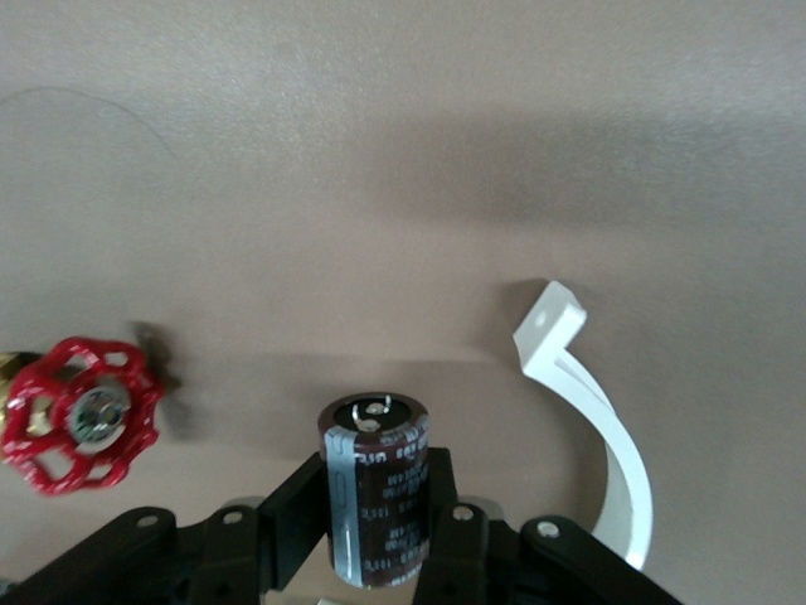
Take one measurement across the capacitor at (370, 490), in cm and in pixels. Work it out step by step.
Physical size ≈ 2.6 cm
Edges: (328, 491), (427, 489)
Size in pixels = √((427 - 328)² + (491 - 489)²) = 99 px
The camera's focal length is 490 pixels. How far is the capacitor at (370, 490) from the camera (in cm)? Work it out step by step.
Depth = focal length · physical size / size in pixels = 490 · 2.6 / 99 = 12.9 cm
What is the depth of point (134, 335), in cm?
18.0
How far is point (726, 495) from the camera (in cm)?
19.2
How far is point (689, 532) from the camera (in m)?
0.199
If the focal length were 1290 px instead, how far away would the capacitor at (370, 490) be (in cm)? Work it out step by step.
Depth = focal length · physical size / size in pixels = 1290 · 2.6 / 99 = 33.9 cm
